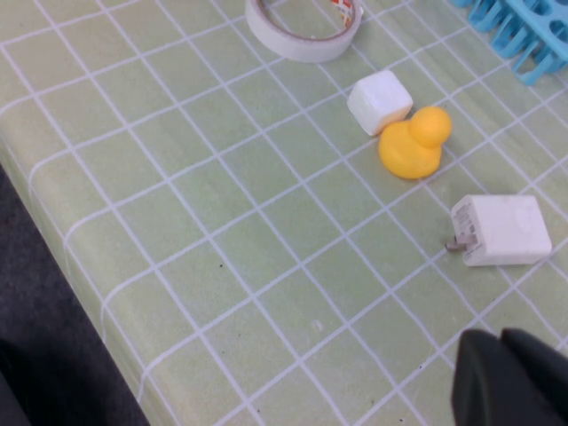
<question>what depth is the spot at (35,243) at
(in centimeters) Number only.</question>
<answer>110.7</answer>
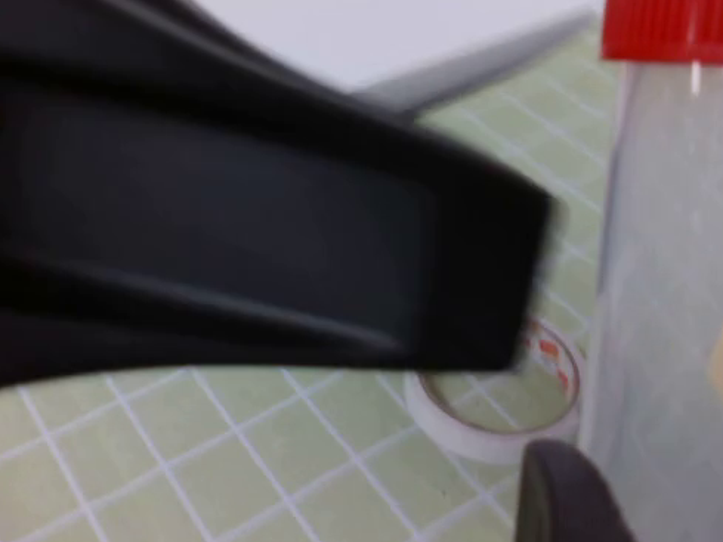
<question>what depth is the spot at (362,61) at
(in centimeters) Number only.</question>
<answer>70.7</answer>
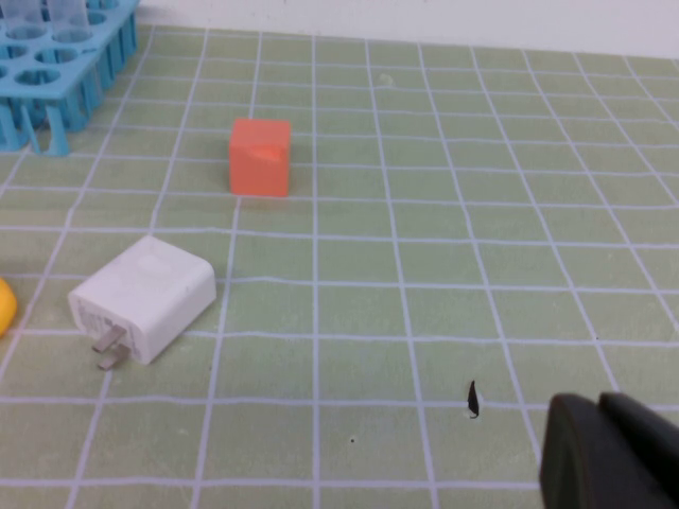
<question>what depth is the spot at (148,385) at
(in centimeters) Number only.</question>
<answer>30.6</answer>
